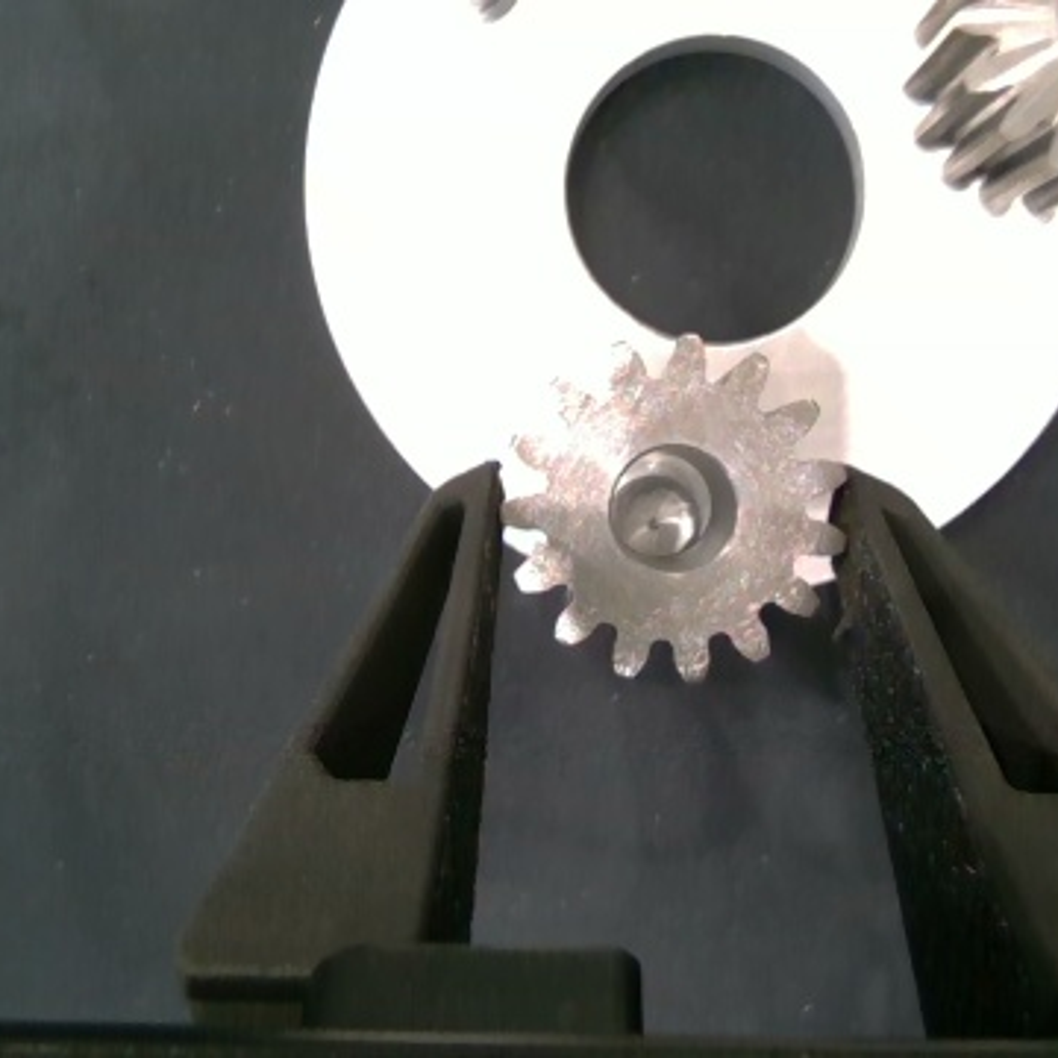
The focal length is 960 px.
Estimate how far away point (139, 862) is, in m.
0.182
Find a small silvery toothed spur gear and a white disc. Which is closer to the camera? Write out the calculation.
Small silvery toothed spur gear: at (674, 518), depth ≈ 12.1 cm
White disc: at (933, 354), depth ≈ 16.1 cm
Comparison: 12.1 < 16.1
Closer: small silvery toothed spur gear
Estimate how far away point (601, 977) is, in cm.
6.2
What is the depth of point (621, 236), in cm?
16.6
